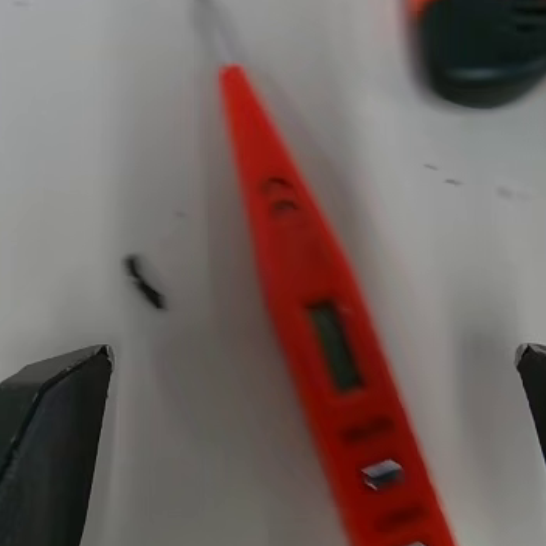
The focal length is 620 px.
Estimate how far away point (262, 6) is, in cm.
12.4
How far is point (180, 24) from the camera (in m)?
0.12
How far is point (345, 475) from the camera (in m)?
0.10
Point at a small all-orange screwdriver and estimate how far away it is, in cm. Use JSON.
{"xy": [324, 343], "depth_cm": 10.5}
